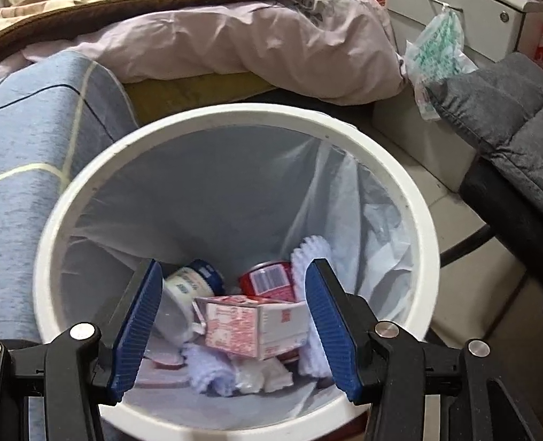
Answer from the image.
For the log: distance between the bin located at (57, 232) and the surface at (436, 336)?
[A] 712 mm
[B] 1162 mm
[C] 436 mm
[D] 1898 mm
A
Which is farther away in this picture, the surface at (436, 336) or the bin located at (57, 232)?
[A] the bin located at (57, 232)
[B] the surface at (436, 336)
B
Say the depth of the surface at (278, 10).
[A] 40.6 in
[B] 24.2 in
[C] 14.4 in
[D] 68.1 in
B
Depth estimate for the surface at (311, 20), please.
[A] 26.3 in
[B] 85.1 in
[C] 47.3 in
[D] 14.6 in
A
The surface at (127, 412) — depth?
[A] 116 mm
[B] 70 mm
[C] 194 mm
A
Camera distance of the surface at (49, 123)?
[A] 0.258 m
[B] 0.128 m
A
